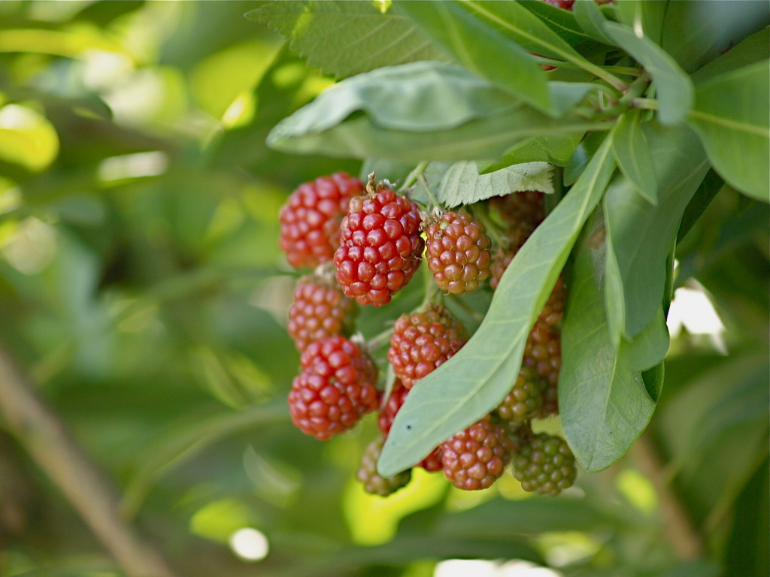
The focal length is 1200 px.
- Width across the cluster of berries, please.
- Something like 0.064 metres.
- camera to the green unripe blackberry at x=544, y=463 distance pls
- Close to 0.241 metres.
- Tell me the distance from the viewpoint to the cluster of berries.
- Roughly 0.231 metres from the viewpoint.
- Tell me how wide the red blackberry at x=379, y=246 is.
- Around 0.016 metres across.
- The green leaf at x=495, y=333 is bigger or the red blackberry at x=379, y=246 is bigger?
- The green leaf, by longest dimension.
- How wide is the green unripe blackberry at x=544, y=463 where the fingers would close on it?
- Somewhere near 0.012 metres.
- What's the distance to the red blackberry at x=379, y=246 from the camera position?
- Around 0.223 metres.
